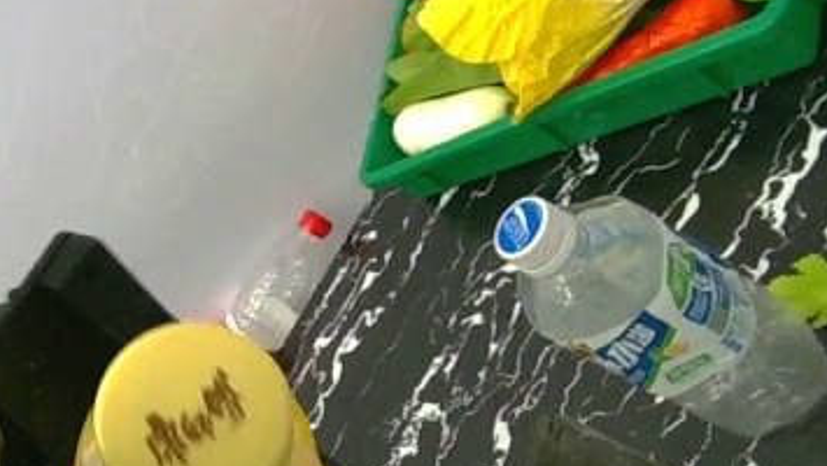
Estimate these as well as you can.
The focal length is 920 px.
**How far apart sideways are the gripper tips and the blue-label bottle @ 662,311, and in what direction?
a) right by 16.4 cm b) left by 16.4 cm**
a

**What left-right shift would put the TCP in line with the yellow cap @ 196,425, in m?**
Left by 0.010 m

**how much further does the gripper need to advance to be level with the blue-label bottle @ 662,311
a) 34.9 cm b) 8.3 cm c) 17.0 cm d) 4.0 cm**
c

